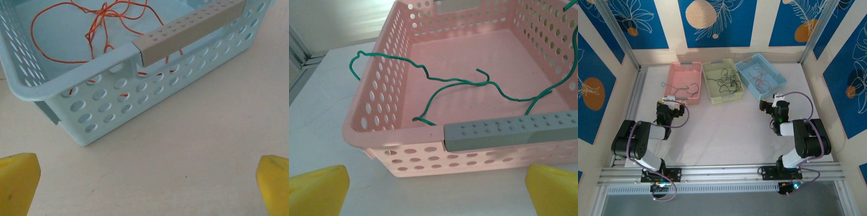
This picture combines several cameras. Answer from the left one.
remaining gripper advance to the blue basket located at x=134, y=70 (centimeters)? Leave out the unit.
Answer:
5.4
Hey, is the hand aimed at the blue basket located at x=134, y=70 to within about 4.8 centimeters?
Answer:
yes
